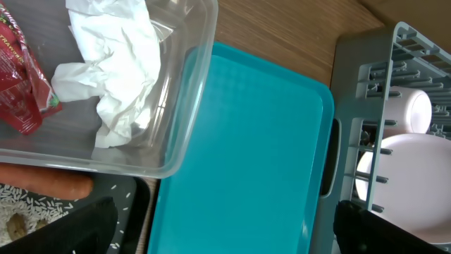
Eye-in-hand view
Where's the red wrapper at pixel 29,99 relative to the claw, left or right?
My answer: left.
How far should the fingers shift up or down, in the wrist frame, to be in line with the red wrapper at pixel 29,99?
Should be 0.2 cm up.
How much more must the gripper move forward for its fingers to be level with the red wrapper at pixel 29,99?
Roughly 13.4 cm.
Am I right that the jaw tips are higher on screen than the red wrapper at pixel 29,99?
No.
